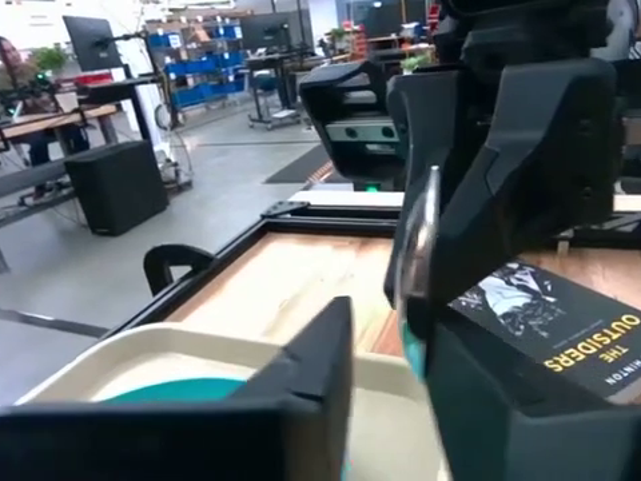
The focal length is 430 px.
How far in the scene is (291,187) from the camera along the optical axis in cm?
352.3

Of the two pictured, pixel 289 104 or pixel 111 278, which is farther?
pixel 289 104

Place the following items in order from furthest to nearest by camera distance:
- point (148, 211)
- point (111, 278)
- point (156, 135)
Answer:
point (156, 135) → point (148, 211) → point (111, 278)

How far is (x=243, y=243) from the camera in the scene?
633 millimetres

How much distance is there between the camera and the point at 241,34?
538.2 centimetres

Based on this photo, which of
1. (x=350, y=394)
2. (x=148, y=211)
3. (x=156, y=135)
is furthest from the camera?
(x=156, y=135)

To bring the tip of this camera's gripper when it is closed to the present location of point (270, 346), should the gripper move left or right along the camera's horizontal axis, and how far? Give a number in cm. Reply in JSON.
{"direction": "left", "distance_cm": 6.3}

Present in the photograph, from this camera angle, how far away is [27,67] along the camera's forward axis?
3338 millimetres

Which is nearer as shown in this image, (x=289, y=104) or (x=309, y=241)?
(x=309, y=241)

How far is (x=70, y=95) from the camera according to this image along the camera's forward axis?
11.200 feet

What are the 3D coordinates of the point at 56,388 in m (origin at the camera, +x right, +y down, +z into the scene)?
(-0.225, 0.127, 0.386)

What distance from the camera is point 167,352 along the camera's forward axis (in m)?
0.43

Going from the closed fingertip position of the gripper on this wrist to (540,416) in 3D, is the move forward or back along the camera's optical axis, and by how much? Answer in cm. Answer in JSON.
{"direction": "back", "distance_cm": 5.9}

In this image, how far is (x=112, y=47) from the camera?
383.7cm

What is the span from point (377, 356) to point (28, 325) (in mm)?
2424

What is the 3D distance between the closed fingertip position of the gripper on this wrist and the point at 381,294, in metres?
0.38

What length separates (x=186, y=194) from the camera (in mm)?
3816

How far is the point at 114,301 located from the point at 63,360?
43.3 centimetres

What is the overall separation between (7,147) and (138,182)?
2.614 ft

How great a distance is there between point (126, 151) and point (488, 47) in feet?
10.98

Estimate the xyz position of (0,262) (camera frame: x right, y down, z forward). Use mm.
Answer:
(-2016, 142, 2887)

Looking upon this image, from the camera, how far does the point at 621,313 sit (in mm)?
354

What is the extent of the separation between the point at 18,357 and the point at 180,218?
4.869 feet

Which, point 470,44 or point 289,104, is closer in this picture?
point 470,44

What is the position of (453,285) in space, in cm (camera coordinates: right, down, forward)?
(3.7, 1.2, 11.6)

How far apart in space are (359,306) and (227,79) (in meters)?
5.66

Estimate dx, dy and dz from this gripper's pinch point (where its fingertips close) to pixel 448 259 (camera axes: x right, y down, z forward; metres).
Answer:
(0.015, -0.015, 0.006)
